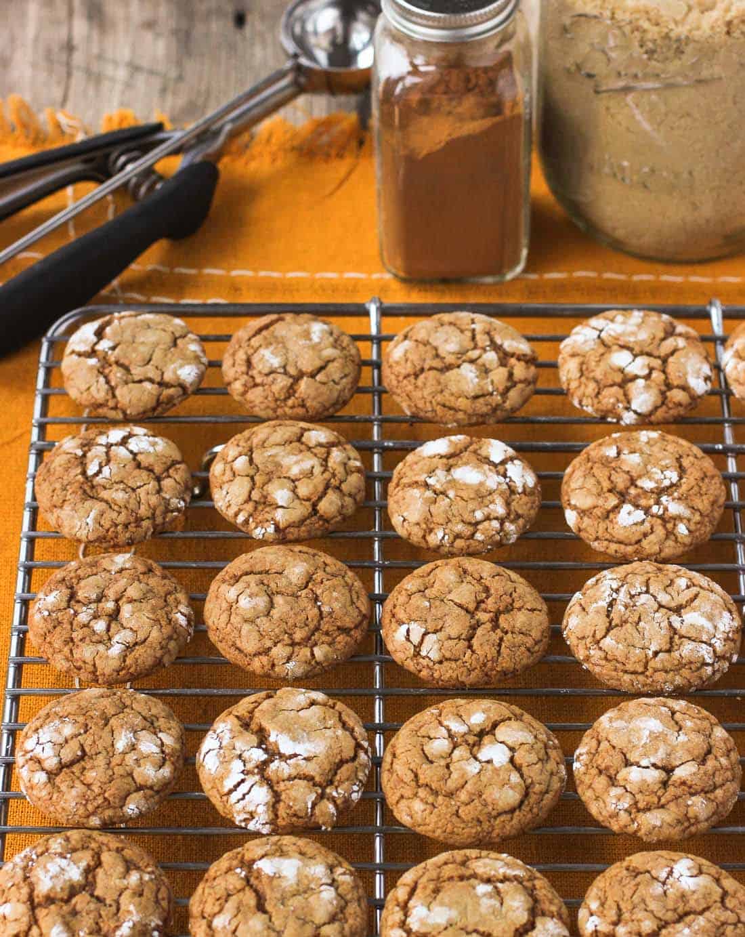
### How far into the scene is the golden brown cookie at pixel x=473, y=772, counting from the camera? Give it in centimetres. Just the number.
47.3

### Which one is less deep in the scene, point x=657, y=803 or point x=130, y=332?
point x=657, y=803

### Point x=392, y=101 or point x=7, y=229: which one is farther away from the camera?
point x=7, y=229

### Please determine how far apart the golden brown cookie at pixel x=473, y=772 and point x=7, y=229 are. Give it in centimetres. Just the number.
30.1

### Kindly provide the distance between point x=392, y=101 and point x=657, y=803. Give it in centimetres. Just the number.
24.5

